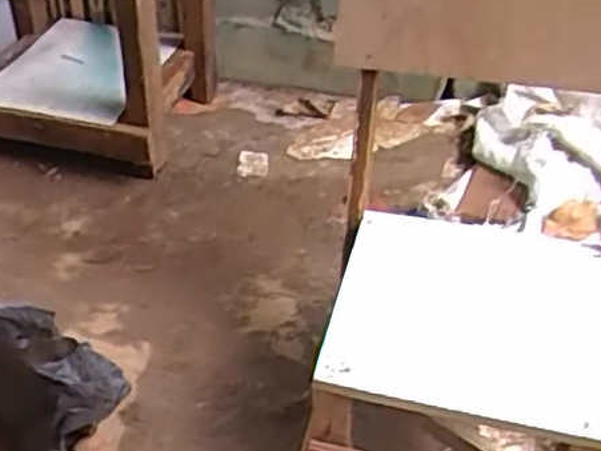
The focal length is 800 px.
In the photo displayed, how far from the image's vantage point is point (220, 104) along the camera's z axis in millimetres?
1579

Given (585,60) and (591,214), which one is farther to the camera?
(591,214)

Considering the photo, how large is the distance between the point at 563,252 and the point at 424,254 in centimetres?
16.2

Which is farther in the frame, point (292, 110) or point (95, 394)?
point (292, 110)

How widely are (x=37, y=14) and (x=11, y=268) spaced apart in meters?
0.637

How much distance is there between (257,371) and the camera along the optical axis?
108.7cm

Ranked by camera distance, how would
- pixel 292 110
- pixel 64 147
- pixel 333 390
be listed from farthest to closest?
pixel 292 110
pixel 64 147
pixel 333 390

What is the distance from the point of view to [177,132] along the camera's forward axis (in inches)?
59.07

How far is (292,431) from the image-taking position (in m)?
1.016

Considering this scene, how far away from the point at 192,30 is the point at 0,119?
1.356 feet

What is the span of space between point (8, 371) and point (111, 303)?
12.05 inches

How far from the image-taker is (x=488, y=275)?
1001 mm

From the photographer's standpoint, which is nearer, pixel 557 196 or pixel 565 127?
pixel 557 196

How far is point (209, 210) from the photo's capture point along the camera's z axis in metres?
1.329

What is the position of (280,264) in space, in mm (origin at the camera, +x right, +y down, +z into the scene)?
(-31, 59, 1210)

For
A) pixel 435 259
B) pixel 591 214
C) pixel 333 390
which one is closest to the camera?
pixel 333 390

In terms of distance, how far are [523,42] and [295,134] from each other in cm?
66.8

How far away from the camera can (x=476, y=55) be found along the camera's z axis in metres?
0.922

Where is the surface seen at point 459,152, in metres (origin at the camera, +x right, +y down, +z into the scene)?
(0.279, -0.129, 1.437)

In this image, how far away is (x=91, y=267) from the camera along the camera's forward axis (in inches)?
48.01

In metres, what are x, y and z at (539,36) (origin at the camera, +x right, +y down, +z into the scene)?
(0.260, -0.207, 0.889)

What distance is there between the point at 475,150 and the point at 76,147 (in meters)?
0.691

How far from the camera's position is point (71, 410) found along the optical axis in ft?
2.824
